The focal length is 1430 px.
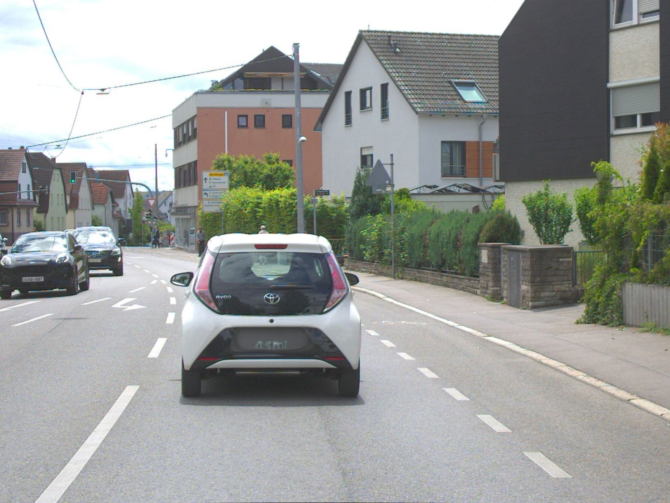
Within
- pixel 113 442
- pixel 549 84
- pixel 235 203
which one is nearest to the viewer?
pixel 113 442

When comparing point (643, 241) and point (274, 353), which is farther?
point (643, 241)

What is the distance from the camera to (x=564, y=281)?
26.3 metres

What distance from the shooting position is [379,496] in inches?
322

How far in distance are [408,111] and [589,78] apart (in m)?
27.2

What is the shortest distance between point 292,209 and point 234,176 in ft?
51.5

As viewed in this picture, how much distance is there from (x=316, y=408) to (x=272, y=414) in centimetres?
67

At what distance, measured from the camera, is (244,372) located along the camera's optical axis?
12.0 m

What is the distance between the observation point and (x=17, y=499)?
26.2 feet

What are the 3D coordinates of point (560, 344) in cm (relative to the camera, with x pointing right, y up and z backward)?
(286, -118, -1830)

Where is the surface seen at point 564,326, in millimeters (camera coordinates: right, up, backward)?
(3442, -1117, -21562)

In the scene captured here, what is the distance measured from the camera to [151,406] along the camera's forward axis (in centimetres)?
1213

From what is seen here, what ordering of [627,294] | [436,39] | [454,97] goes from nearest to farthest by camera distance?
[627,294] < [454,97] < [436,39]

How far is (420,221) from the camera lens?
40.6 m

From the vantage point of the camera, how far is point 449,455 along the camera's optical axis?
9.69 m

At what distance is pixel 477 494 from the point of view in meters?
8.34

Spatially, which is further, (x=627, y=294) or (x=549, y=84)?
(x=549, y=84)

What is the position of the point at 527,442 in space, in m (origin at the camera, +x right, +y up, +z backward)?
(1.40, -1.38, -10.45)

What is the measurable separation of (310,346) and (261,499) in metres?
4.02

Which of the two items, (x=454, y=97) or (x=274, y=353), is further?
(x=454, y=97)

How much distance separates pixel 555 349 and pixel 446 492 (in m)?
9.83

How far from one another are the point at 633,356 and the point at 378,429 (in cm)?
623

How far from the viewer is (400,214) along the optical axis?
45.5 m
